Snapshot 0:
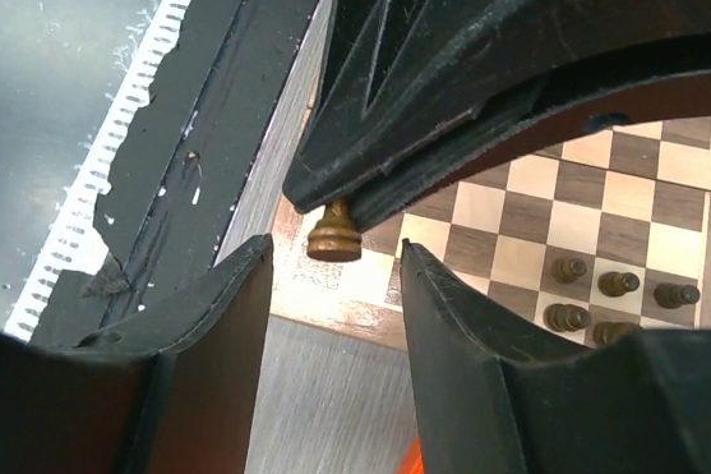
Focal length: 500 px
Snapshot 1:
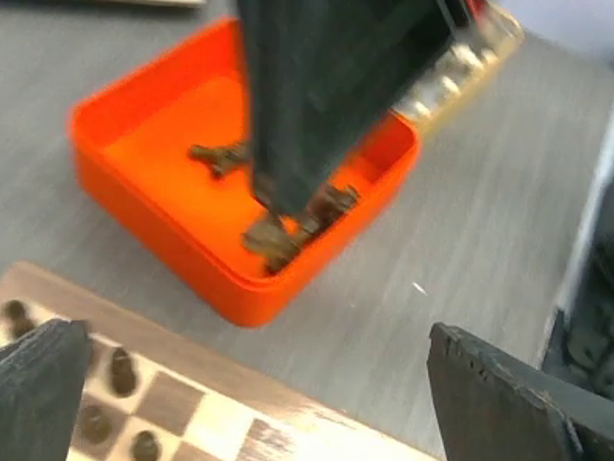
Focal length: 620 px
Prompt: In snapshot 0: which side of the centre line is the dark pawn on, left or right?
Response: right

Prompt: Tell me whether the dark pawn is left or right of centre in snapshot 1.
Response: left

